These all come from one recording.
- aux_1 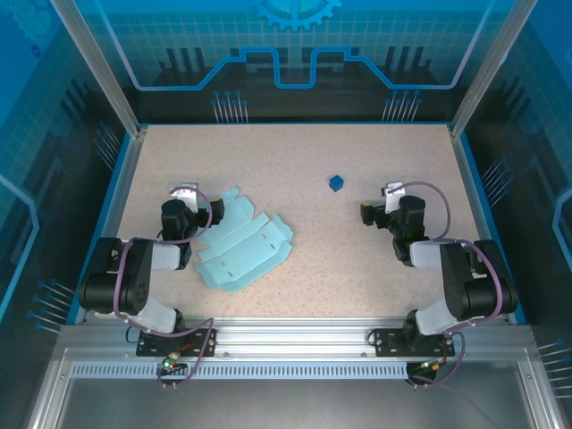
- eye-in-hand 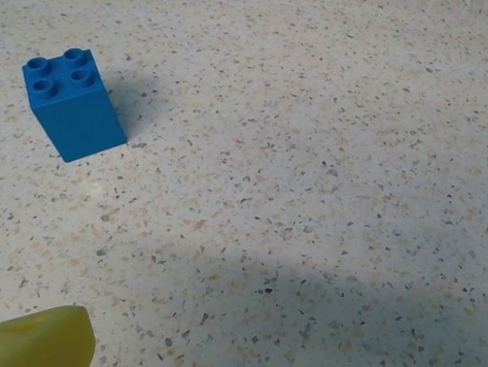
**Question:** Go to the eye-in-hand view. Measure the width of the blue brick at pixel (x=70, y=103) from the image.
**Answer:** 0.032 m

